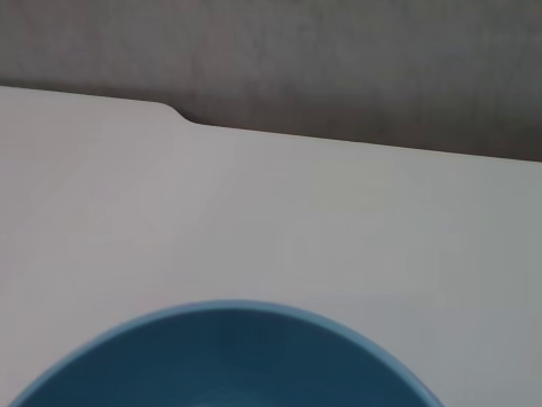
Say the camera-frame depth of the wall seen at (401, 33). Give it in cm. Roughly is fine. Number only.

48

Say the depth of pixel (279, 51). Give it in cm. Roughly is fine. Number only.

54

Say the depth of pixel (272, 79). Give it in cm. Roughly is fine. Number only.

57

